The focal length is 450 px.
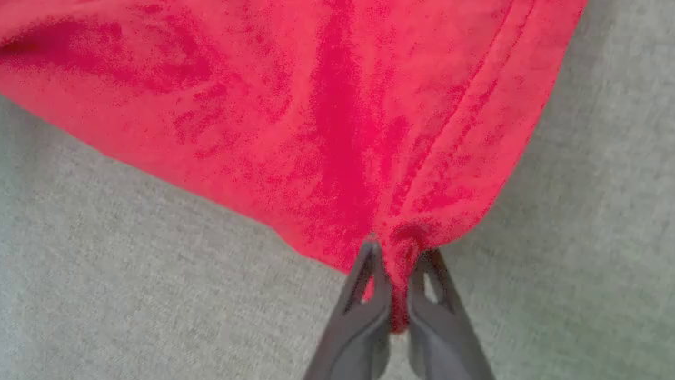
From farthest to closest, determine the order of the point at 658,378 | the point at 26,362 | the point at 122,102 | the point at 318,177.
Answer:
the point at 26,362, the point at 122,102, the point at 318,177, the point at 658,378

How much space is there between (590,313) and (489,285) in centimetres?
2.9

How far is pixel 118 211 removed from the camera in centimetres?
21.5

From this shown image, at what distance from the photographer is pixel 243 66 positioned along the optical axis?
167 mm

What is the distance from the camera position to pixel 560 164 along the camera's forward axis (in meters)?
0.125

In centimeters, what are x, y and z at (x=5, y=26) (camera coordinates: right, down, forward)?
(-13.7, -6.8, 20.9)

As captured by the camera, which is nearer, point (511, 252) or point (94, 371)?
point (511, 252)

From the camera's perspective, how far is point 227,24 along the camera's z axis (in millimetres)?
173

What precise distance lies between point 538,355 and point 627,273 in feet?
0.108

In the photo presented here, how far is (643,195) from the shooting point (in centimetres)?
11.2

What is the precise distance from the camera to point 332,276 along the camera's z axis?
0.149 meters

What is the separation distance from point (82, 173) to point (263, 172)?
12.9 centimetres

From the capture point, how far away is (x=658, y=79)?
118 millimetres

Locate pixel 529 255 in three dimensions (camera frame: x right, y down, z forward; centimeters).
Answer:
(5.5, 1.9, 12.2)

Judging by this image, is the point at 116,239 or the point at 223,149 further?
the point at 116,239

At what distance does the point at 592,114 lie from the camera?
124 millimetres

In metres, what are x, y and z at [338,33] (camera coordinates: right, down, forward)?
(0.001, -0.052, 0.154)

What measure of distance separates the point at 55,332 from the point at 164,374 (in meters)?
0.075

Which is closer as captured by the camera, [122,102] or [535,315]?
[535,315]

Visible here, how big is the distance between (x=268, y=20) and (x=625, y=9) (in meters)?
0.119

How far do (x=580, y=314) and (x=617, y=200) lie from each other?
0.110ft

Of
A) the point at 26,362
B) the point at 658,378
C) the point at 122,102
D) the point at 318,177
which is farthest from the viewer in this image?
the point at 26,362

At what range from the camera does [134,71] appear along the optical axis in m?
0.188
